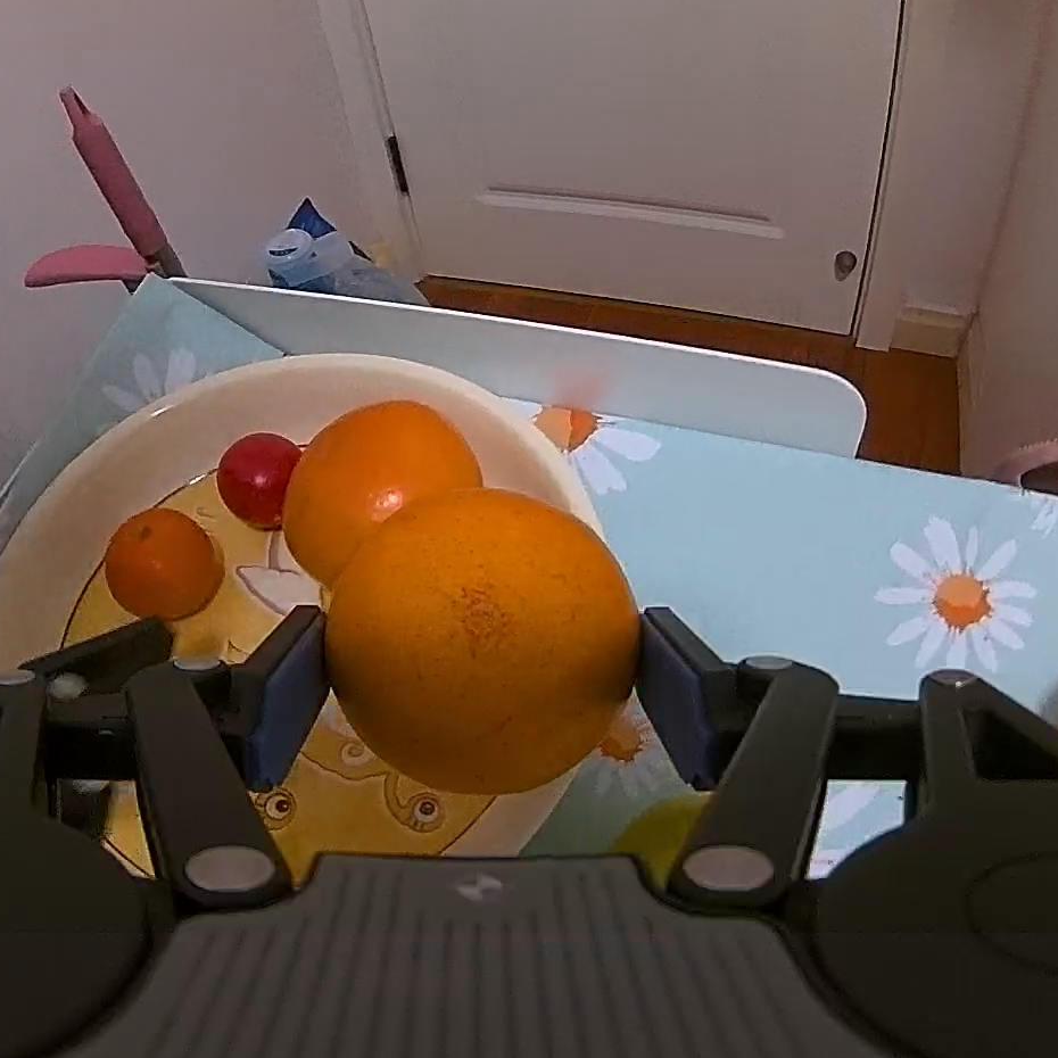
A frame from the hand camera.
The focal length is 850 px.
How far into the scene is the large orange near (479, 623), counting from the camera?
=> 12.1cm.
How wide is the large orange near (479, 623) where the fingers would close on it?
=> 4.8cm.
